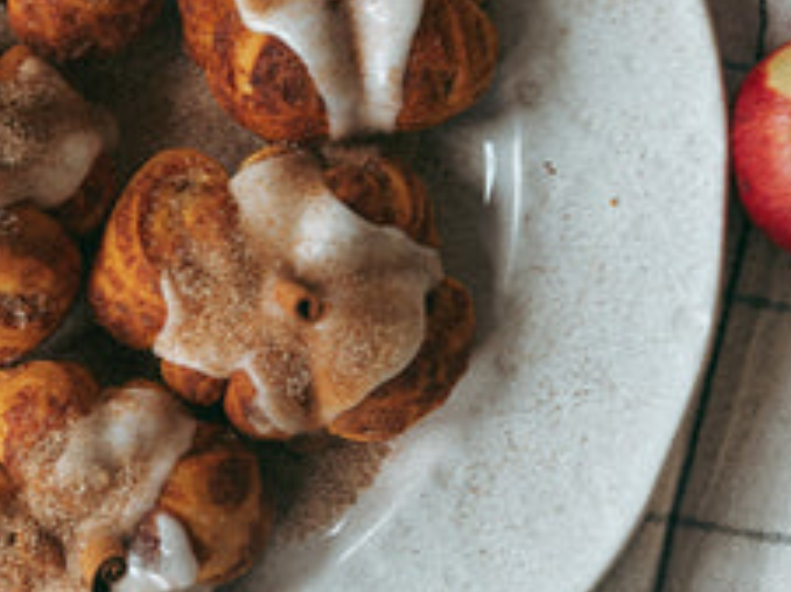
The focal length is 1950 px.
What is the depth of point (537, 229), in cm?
45.7
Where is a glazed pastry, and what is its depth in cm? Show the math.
Pixel: (288, 288)
Edges: (106, 232), (470, 348)
Span in the image = √((470 - 106)² + (348 - 232)²) = 382 px
Real span ≈ 8.2 cm
Distance = focal length · real span / span in the image = 1950 · 8.2 / 382 = 41.9 cm
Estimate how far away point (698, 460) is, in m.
0.475
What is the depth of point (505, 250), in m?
0.460
